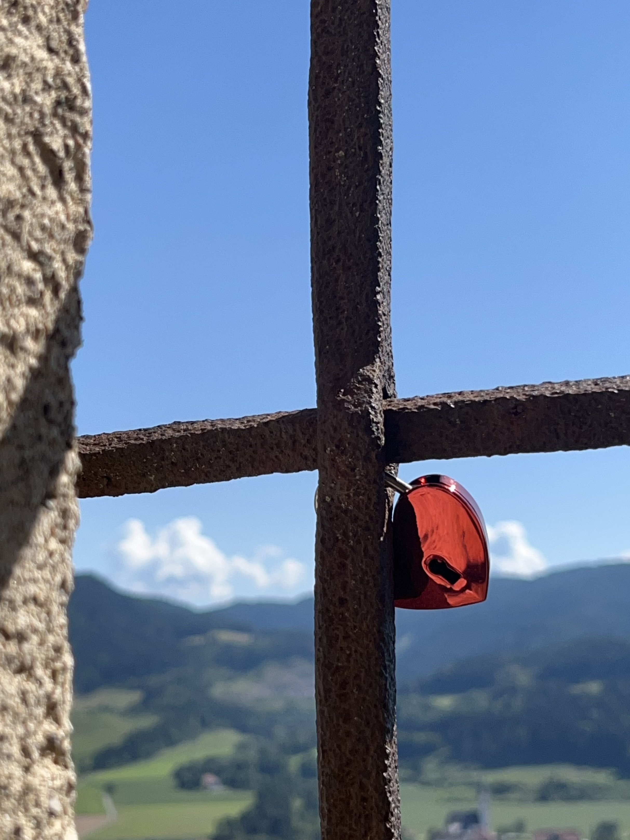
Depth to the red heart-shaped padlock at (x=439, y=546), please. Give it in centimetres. It's 41.3 centimetres away.
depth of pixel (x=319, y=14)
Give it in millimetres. Roughly 428 millimetres from the viewpoint.
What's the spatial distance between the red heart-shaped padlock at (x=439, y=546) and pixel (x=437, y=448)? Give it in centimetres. Around 3.3 centimetres.
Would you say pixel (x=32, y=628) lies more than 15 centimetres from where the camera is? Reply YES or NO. YES.
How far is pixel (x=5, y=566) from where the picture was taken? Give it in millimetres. Depth: 265 millimetres.
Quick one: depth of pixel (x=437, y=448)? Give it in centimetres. 40.2 centimetres or so.
